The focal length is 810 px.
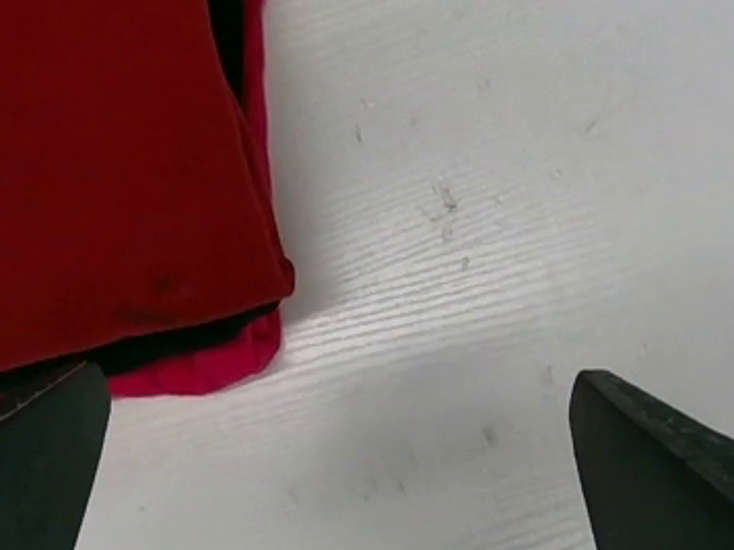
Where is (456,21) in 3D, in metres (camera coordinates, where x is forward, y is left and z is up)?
(0.305, -0.034, 0.095)

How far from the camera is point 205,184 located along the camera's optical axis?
228mm

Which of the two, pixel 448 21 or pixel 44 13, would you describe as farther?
pixel 448 21

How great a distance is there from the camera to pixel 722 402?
286 millimetres

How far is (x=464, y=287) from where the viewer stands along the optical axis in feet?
0.97

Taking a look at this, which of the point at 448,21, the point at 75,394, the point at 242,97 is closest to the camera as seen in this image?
the point at 75,394

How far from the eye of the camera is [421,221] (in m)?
0.30

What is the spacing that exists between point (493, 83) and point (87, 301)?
0.17 metres

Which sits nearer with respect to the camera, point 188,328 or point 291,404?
point 188,328

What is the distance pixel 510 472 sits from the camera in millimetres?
291

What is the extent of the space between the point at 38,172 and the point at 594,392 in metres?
0.17

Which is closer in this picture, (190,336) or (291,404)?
(190,336)

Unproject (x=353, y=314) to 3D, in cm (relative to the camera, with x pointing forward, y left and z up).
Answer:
(30.0, 0.5, -1.5)

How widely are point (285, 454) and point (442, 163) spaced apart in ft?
0.40

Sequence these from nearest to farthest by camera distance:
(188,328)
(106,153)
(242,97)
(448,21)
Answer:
(106,153), (188,328), (242,97), (448,21)

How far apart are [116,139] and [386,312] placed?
11.7 centimetres

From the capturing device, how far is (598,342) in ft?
0.96

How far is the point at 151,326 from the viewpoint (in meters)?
0.24

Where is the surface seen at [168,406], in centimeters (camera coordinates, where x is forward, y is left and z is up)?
(30.3, 7.5, -5.0)

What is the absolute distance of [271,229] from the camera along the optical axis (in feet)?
0.79

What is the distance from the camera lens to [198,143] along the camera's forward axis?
229mm

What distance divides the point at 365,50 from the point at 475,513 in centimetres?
17.7

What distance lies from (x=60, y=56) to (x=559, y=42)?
0.18 m
